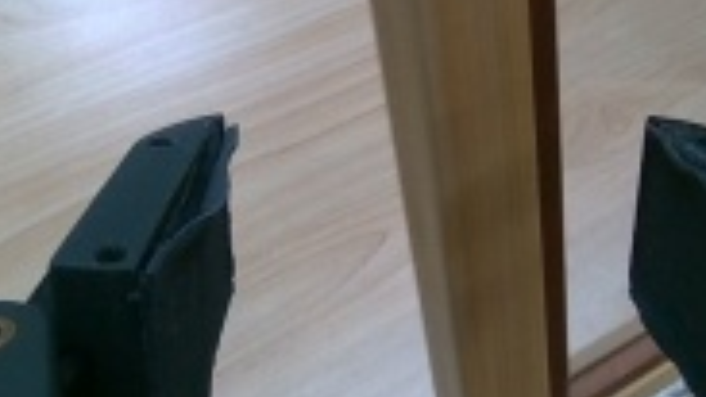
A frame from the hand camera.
Q1. Not the pixel distance, the real one: how far is the spot at (206,194) from the spot at (376,156)? (in cm) Return JSON.
A1. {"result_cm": 22.7}

Q2. Compare the spot at (36,159) with the spot at (206,194): which one is closer to the camera? Return JSON.
A2. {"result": "spot at (206,194)"}

Q3. I'd like to know the distance between the spot at (210,198) and the spot at (275,225). (in cm) Return JSON.
A3. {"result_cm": 20.7}

Q4. Using depth, how far is the spot at (36,159) from the spot at (457,163)? (in cm) Return JSON.
A4. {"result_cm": 22.6}

Q5. Between the spot at (210,198) and the spot at (275,225), what's closest to the camera? Return JSON.
A5. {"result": "spot at (210,198)"}

Q6. What is the distance between the camera and the spot at (368,237)? (in cm) Return JSON.
A6. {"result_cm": 29.4}

